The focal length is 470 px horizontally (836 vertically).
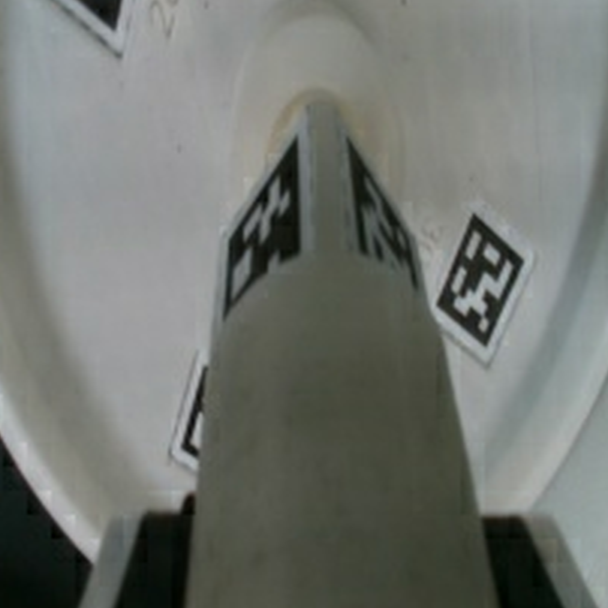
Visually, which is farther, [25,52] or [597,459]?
[597,459]

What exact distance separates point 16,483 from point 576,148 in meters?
0.192

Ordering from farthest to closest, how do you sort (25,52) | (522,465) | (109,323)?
(522,465), (109,323), (25,52)

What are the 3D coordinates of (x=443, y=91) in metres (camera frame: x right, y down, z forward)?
(0.041, -0.035, 0.139)

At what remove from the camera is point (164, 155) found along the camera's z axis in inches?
5.38

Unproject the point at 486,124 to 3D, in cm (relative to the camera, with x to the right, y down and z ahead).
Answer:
(5.4, -3.0, 14.2)

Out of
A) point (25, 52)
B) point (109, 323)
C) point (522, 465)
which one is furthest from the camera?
point (522, 465)

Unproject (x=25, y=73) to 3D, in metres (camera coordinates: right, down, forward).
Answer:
(-0.076, -0.035, 0.129)

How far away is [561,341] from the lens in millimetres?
160

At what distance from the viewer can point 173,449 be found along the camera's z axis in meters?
0.160

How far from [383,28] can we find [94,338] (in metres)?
0.102

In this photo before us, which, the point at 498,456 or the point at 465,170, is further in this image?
the point at 498,456

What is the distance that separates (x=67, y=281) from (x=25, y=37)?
0.040 metres

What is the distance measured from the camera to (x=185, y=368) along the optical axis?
0.153m

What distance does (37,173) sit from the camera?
135mm

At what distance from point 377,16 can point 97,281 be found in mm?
94

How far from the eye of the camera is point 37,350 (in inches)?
5.79

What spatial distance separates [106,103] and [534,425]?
0.150 metres

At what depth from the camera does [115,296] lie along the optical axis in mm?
146

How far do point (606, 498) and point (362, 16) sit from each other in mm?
119

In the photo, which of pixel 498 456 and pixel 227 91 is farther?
pixel 498 456

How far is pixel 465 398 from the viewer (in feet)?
0.543

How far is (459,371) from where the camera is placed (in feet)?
0.535
